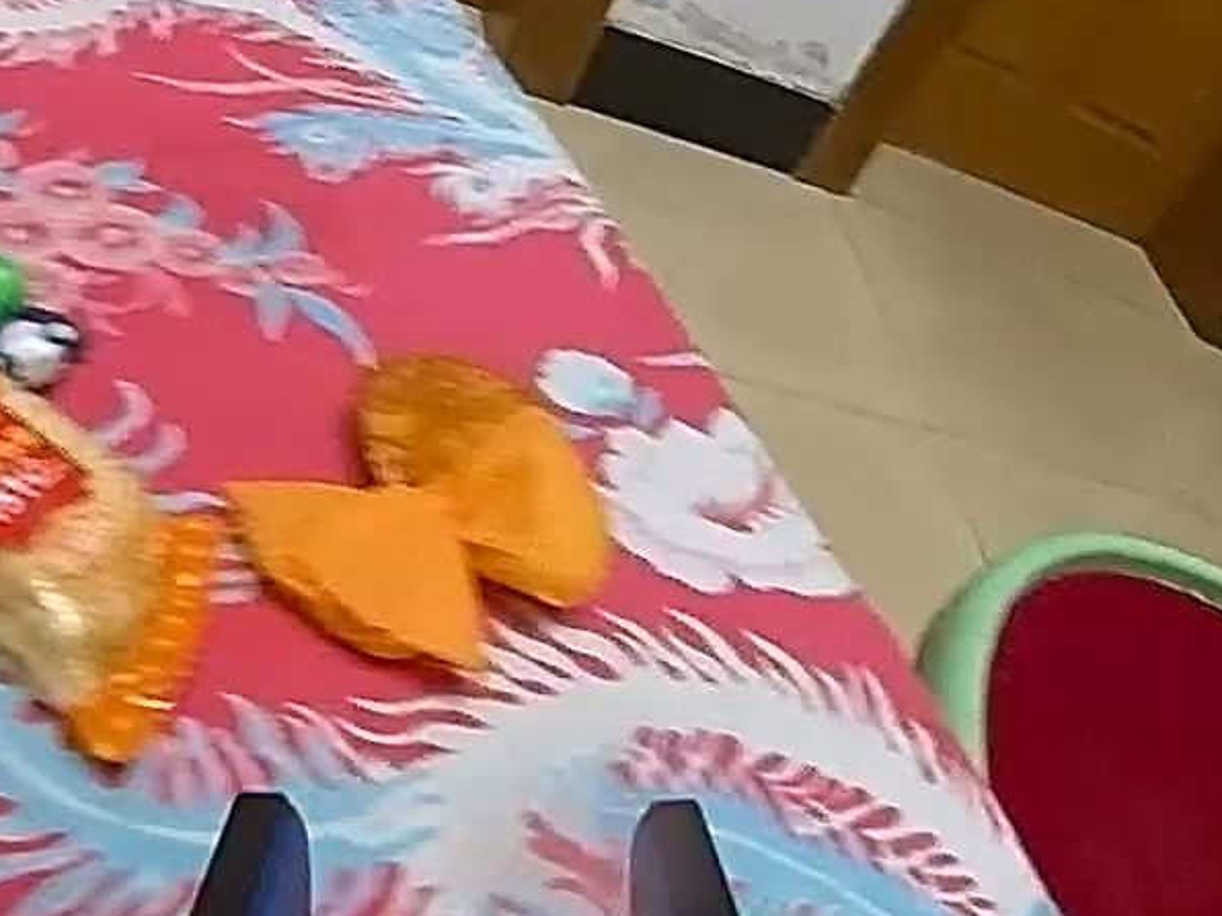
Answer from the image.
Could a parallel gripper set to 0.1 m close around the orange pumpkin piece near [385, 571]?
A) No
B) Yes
B) Yes
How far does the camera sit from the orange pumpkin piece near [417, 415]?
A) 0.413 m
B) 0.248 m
B) 0.248 m
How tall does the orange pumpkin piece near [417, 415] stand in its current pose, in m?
0.027 m
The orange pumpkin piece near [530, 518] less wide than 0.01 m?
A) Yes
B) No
B) No
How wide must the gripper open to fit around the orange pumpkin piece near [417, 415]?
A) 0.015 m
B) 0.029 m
B) 0.029 m
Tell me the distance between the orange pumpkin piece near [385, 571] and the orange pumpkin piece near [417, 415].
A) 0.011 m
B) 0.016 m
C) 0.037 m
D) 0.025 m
C) 0.037 m
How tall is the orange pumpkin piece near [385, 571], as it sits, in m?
0.016 m
